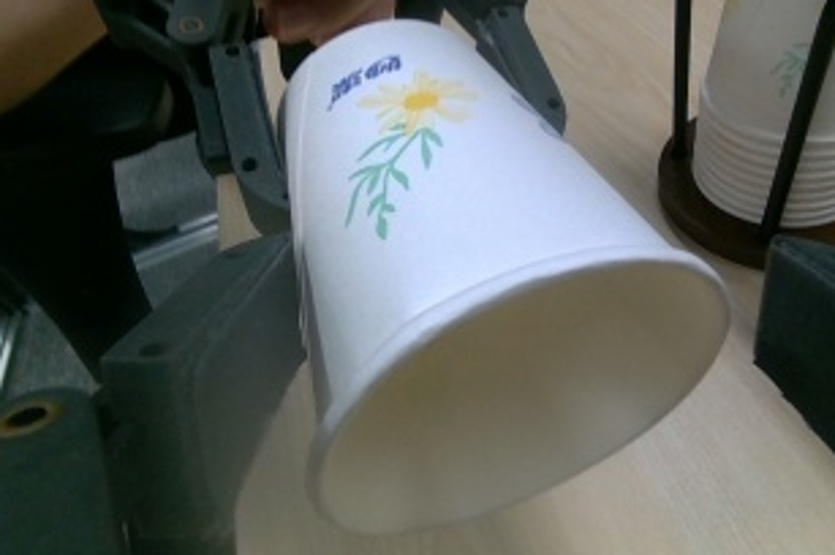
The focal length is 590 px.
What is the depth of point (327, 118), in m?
0.104
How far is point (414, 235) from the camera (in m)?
0.073
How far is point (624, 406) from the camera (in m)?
0.108
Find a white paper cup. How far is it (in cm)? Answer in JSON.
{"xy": [431, 208], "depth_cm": 7.5}
